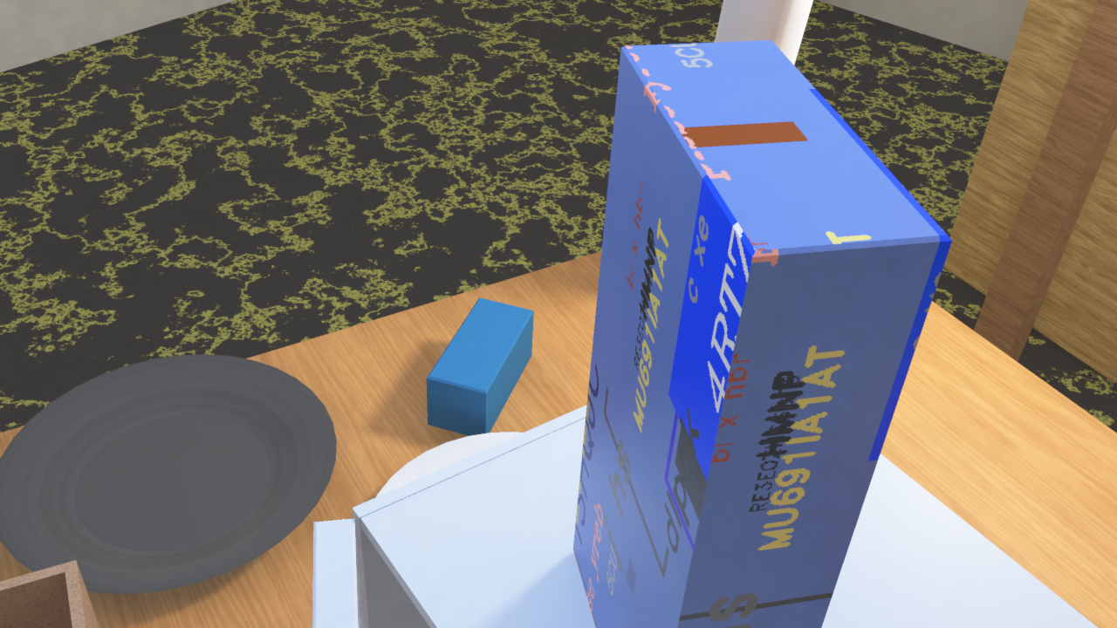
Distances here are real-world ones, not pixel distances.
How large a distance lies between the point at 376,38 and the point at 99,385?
2.497 m

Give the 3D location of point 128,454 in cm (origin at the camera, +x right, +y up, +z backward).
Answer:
(-29.5, -9.7, -72.6)

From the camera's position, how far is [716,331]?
0.204m

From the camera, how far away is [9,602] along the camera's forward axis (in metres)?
0.556

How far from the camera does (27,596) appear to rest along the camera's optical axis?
0.559m

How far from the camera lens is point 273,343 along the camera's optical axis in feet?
6.496

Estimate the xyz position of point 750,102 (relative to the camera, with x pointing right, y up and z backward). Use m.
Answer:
(0.042, 0.046, -0.229)

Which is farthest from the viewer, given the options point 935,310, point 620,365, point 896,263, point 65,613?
point 935,310

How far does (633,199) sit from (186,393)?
1.964 feet

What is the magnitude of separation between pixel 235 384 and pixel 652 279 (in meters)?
0.593

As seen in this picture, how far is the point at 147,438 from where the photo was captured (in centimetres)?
74.0

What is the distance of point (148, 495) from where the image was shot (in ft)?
2.291

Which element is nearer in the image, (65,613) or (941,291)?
(65,613)

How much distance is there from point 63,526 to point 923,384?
0.630 meters

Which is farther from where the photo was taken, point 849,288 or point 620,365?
point 620,365

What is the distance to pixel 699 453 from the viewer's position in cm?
22.0

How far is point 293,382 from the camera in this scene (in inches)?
30.21
